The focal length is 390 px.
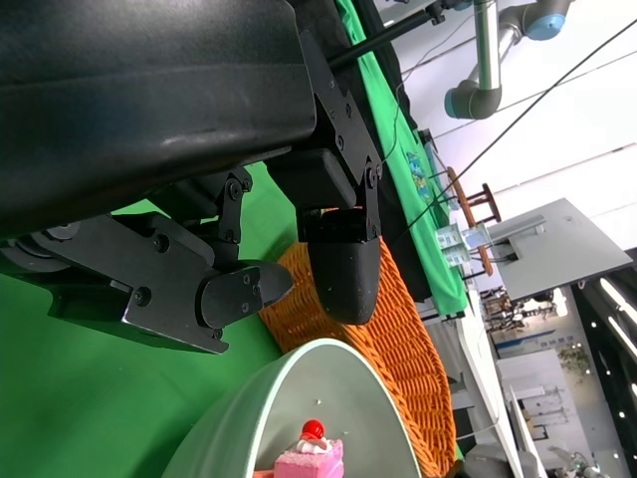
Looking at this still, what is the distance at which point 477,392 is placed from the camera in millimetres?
1125

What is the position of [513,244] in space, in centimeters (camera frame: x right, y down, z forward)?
(69.6, 1.7, 143.6)

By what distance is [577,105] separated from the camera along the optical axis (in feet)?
5.701

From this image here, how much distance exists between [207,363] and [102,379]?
7.7 cm

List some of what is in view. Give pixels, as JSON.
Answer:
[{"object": "cake", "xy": [310, 460]}]

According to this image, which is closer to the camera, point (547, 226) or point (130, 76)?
point (130, 76)

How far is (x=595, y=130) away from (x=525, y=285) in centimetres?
101.1

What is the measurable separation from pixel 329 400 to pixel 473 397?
3.401 ft

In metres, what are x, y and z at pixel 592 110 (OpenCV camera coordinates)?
(1.206, -0.586, 1.733)

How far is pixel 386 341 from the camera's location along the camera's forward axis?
0.480 metres

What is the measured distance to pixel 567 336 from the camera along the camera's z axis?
193.74 inches

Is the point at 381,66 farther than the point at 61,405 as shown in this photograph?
Yes

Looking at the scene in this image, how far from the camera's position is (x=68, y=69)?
58 mm

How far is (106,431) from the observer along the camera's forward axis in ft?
0.615

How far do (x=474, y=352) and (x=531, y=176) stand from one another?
1.148 m

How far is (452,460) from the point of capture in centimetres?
39.7

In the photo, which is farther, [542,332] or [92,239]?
[542,332]

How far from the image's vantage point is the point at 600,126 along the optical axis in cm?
174.8
